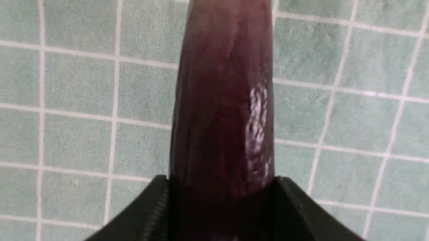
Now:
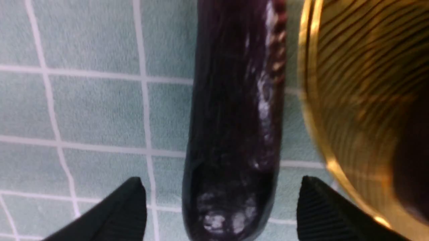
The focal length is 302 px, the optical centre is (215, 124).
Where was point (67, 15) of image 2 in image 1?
out of view
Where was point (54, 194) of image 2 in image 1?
out of view
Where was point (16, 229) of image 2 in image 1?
out of view
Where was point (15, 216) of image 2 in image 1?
out of view
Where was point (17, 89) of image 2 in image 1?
out of view
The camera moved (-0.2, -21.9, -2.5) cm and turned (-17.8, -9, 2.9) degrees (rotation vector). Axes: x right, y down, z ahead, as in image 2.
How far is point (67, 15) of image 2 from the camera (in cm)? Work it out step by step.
Same point in image 1: out of view, so can't triangulate
Estimated depth ≈ 13.0 cm
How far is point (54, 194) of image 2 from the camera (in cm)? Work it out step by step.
Same point in image 1: out of view, so can't triangulate
Estimated depth ≈ 17.9 cm
